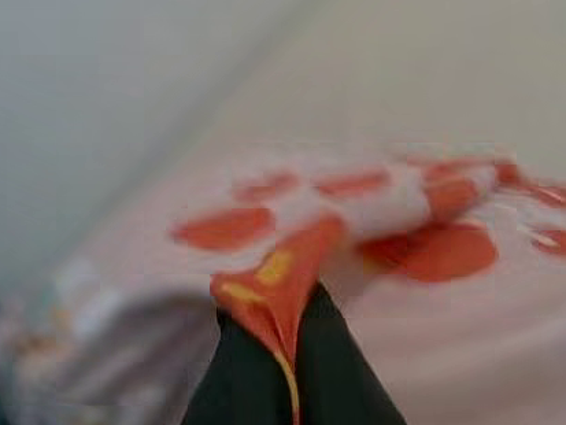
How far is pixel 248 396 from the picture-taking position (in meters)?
0.069

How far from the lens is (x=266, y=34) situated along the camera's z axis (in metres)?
0.863

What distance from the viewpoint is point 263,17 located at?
0.854m

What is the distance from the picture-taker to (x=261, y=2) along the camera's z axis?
846 mm

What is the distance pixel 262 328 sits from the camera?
7.8 cm

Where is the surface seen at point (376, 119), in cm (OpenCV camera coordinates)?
(10.1, -10.1, 61.9)

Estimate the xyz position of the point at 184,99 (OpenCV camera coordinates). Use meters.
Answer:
(-0.146, -0.167, 0.811)

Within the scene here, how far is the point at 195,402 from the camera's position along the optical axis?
0.072 m

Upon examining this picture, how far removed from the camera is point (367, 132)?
2.008 ft

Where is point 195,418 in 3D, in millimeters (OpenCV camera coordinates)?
(-11, 26, 70)

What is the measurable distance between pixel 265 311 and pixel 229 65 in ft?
2.635

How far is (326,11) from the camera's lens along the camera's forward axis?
34.25 inches

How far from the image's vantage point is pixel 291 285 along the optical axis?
9.1 centimetres
